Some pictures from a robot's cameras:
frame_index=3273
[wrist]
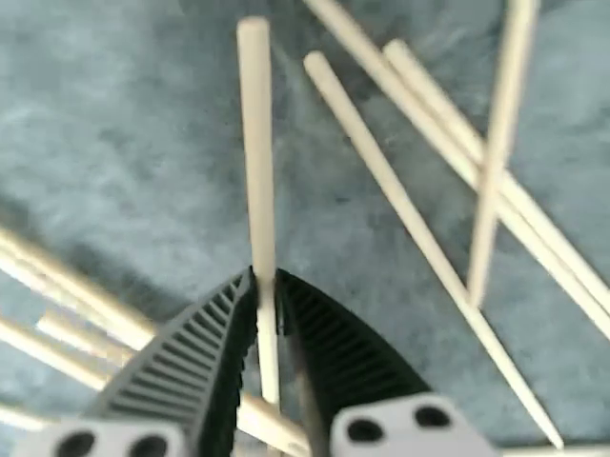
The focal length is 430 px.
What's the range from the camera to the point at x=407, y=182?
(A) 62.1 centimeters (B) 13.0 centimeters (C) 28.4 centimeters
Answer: B
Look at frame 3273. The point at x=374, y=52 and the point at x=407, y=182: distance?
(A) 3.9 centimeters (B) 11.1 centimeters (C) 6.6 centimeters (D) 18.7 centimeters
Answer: A
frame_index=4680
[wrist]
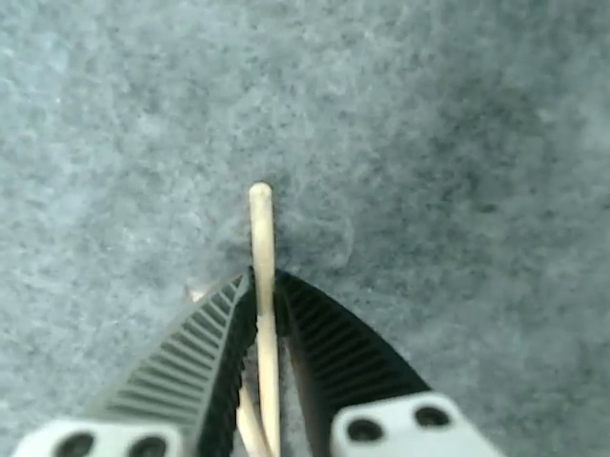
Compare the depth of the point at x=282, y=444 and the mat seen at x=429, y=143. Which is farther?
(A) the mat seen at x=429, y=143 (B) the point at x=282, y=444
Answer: B
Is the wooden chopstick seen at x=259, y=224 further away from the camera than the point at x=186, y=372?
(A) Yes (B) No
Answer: A
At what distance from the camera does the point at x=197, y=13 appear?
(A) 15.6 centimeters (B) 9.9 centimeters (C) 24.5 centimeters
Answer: B
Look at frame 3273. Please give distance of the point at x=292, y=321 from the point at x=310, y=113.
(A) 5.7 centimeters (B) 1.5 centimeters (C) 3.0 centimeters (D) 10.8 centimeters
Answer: A
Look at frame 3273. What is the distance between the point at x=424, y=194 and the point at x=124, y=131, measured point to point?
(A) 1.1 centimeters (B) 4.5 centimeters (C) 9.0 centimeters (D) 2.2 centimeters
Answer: C
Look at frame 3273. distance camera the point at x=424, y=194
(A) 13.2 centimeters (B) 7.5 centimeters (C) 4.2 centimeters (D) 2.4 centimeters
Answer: A
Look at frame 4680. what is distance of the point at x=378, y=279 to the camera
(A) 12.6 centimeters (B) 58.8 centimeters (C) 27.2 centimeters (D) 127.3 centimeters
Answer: A
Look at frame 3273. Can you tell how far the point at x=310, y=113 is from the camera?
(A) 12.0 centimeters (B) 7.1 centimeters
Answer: A
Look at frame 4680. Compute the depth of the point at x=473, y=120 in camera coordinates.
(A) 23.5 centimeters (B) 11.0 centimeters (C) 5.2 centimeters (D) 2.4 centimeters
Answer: B
